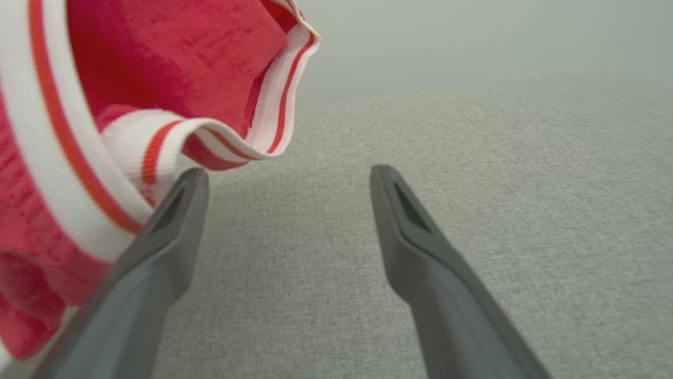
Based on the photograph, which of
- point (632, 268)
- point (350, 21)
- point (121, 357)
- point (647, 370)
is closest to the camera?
point (121, 357)

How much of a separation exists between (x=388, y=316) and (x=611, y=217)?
0.153m

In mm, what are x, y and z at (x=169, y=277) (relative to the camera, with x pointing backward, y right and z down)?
(-80, -34, 18)

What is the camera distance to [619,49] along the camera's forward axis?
0.742 m

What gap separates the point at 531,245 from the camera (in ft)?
0.828

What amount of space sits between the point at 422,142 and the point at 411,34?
1.337ft

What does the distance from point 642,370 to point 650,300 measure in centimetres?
4.1

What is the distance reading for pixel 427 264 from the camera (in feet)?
0.269

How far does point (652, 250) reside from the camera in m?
0.248

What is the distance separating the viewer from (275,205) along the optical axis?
0.932 ft

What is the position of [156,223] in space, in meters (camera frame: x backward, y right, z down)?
(-0.082, -0.038, 0.007)

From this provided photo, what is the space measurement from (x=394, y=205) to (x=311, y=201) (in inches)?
7.70

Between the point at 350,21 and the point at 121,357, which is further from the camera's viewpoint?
the point at 350,21

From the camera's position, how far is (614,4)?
69.3 centimetres

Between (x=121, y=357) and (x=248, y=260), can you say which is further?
(x=248, y=260)

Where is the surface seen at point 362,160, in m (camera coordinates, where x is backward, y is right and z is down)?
(-0.326, 0.019, -0.023)

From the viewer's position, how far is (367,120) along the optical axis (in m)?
0.378

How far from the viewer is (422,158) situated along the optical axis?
32.4 centimetres

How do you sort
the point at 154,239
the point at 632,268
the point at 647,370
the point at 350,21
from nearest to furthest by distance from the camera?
the point at 154,239, the point at 647,370, the point at 632,268, the point at 350,21

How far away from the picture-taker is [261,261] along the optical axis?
246mm

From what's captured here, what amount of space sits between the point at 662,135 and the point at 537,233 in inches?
6.62

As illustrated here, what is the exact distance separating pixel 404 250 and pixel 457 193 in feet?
0.702

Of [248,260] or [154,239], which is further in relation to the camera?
[248,260]
